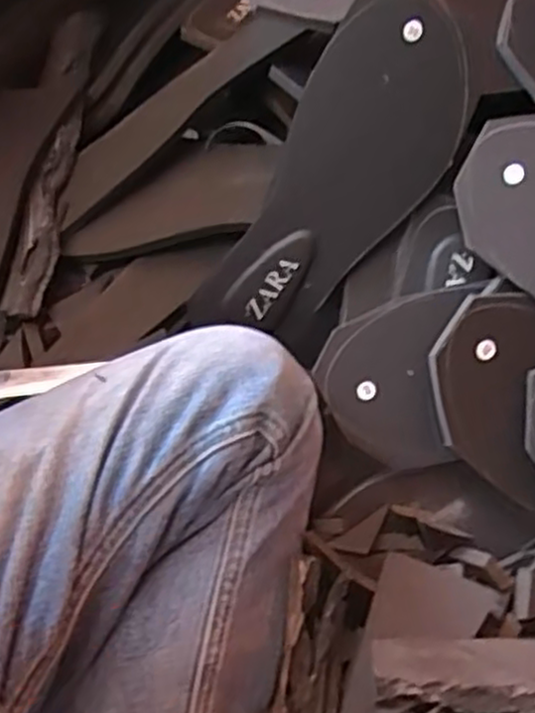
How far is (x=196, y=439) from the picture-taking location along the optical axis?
1.266 feet

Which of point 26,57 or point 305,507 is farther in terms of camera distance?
point 26,57

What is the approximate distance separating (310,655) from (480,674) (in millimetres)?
89

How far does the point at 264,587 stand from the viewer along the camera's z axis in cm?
41.7

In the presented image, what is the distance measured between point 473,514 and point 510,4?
0.33m

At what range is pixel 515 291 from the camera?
0.44 m

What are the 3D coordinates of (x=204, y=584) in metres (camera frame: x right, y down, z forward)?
(-0.032, 0.115, 0.390)

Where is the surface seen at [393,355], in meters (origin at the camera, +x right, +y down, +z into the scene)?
(0.076, -0.001, 0.456)

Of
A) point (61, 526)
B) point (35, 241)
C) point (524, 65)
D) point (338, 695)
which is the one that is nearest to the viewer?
point (61, 526)

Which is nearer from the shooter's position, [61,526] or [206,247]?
[61,526]

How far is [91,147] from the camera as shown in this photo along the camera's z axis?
0.57 meters

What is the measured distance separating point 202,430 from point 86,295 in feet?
0.72

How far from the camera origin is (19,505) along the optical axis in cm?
38.3

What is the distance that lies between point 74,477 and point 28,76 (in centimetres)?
35.7

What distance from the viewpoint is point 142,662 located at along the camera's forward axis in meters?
0.38

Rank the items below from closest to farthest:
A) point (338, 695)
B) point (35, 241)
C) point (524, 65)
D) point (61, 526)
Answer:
1. point (61, 526)
2. point (338, 695)
3. point (524, 65)
4. point (35, 241)

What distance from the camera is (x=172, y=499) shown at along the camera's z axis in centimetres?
38.3

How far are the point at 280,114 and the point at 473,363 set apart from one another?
0.810ft

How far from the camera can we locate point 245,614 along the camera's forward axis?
15.98 inches

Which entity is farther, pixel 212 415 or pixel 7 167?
pixel 7 167

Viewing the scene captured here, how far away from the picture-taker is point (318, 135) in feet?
1.52

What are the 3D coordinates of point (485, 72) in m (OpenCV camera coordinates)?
(0.134, -0.175, 0.452)
